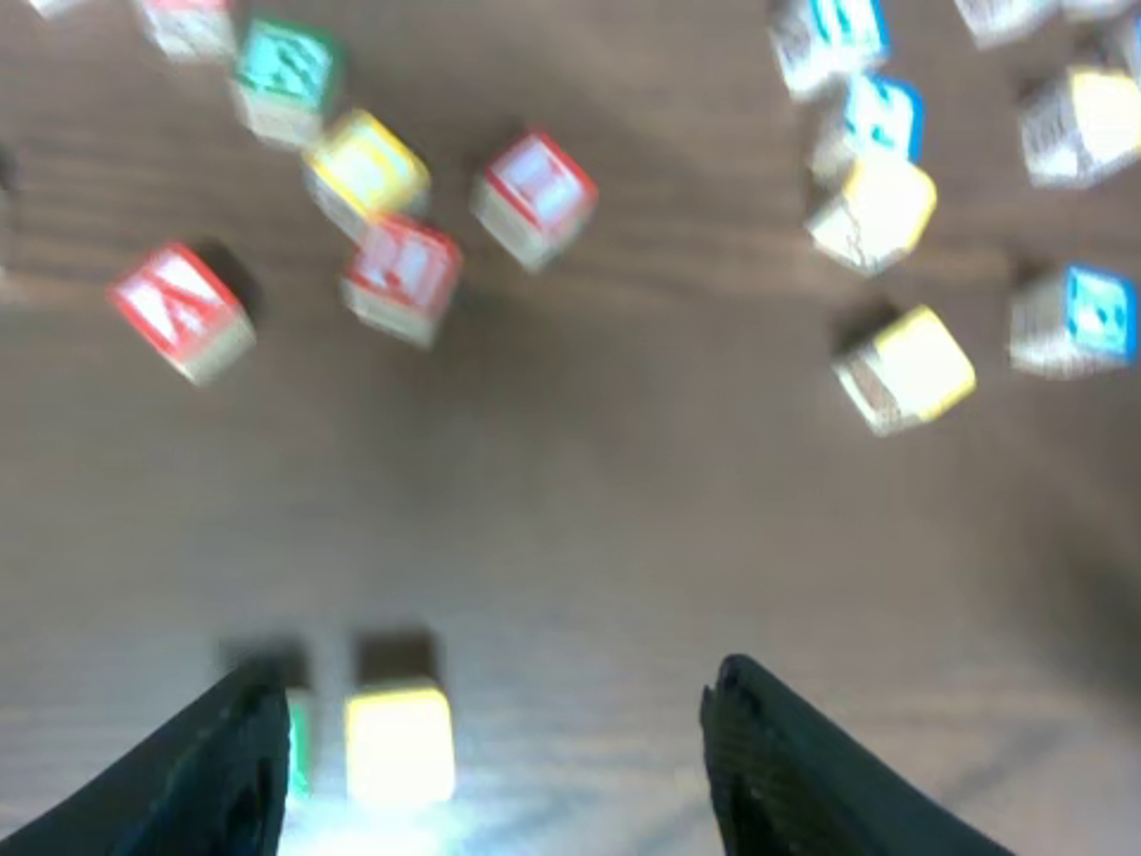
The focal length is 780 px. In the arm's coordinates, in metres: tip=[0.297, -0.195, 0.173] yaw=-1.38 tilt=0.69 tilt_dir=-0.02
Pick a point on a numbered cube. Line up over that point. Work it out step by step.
Numbered cube: pixel (1073, 341)
Spot straight below the gripper: (400, 636)
Gap right in the picture ≈ 0.257 m
Gap up in the picture ≈ 0.113 m
Picture right, in the arm's axes = (cos(yaw), sin(yaw)) = (cos(-1.38), sin(-1.38)) = (0.190, -0.982)
Picture up, in the arm's axes = (-sin(yaw), cos(yaw)) = (0.982, 0.190)
Move = gap right × picture right + gap up × picture up = 0.257 × (0.190, -0.982) + 0.113 × (0.982, 0.190) = (0.160, -0.231) m
Target = tip + move = (0.297, -0.195) + (0.160, -0.231) = (0.457, -0.426) m
Distance to move = √(0.160² + (-0.231)²) = 0.281 m
Lined up to begin with (within 0.02 m)? 0.281 ≥ 0.02, so no
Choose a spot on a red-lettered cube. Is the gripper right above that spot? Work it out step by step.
Red-lettered cube: pixel (536, 191)
Spot straight below the gripper: (400, 636)
Gap right in the picture ≈ 0.042 m
Gap up in the picture ≈ 0.157 m
Picture right, in the arm's axes = (cos(yaw), sin(yaw)) = (cos(-1.38), sin(-1.38)) = (0.190, -0.982)
Picture up, in the arm's axes = (-sin(yaw), cos(yaw)) = (0.982, 0.190)
Move = gap right × picture right + gap up × picture up = 0.042 × (0.190, -0.982) + 0.157 × (0.982, 0.190) = (0.162, -0.011) m
Target = tip + move = (0.297, -0.195) + (0.162, -0.011) = (0.459, -0.206) m
Distance to move = √(0.162² + (-0.011)²) = 0.162 m
Lined up (within 0.02 m)? 0.162 ≥ 0.02, so no
